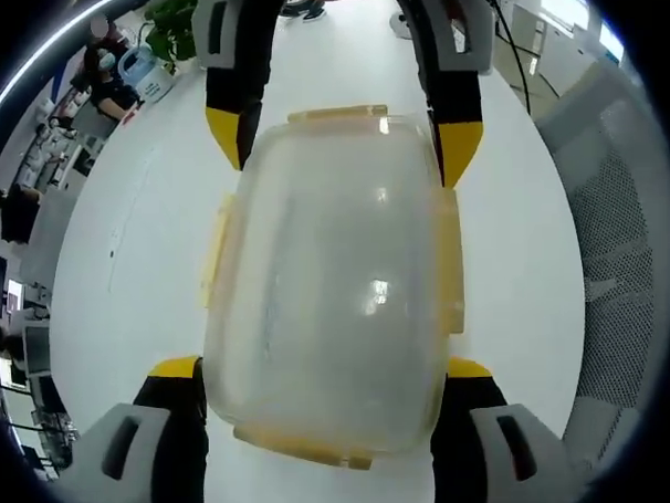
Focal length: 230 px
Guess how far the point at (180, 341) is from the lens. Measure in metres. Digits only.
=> 0.172
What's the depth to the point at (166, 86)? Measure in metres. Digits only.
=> 0.410
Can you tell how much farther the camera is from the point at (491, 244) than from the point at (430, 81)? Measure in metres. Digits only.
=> 0.080
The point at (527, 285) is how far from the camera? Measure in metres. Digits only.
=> 0.132
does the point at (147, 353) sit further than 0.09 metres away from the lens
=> yes
